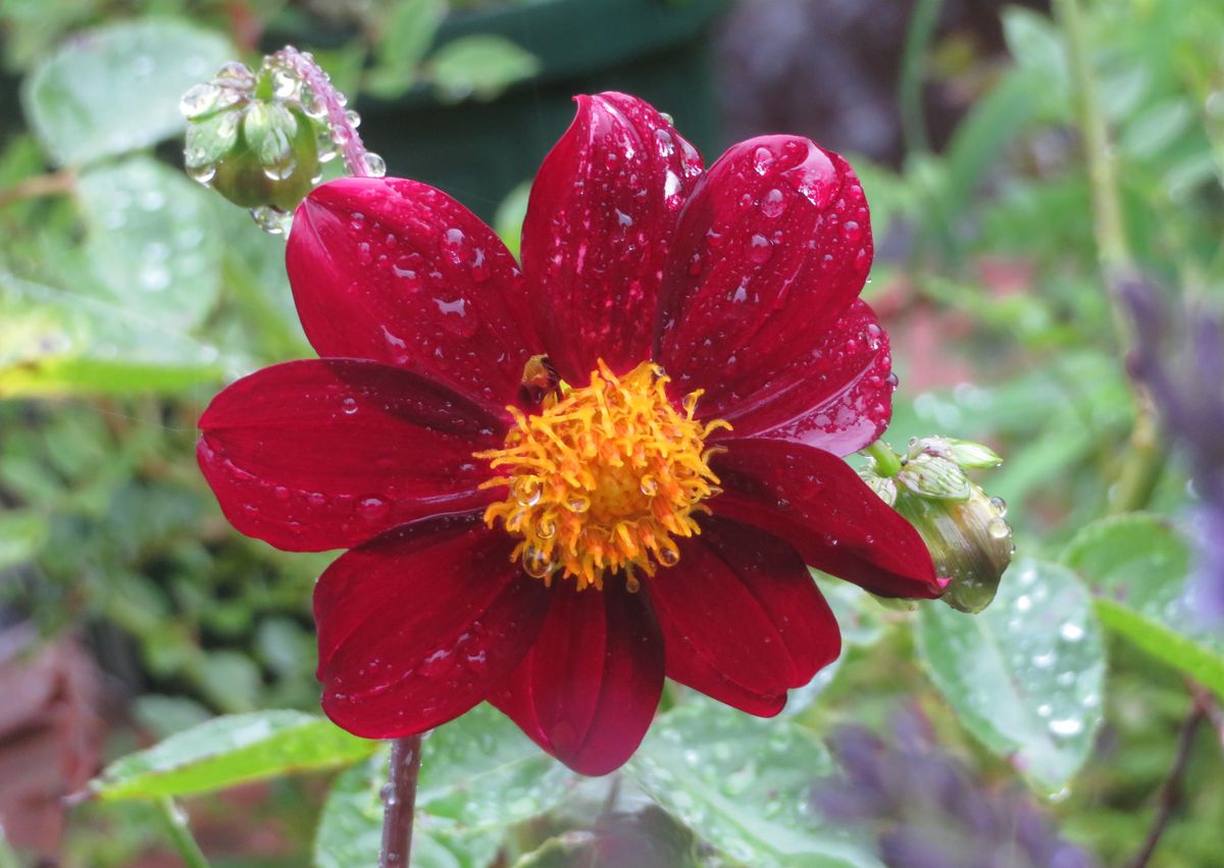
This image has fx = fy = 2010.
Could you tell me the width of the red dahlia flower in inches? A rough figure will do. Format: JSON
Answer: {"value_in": 3}
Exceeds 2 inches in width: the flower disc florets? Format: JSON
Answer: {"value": false}
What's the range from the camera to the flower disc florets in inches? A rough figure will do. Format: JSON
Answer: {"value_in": 9}
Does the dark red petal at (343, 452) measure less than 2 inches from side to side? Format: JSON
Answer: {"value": true}
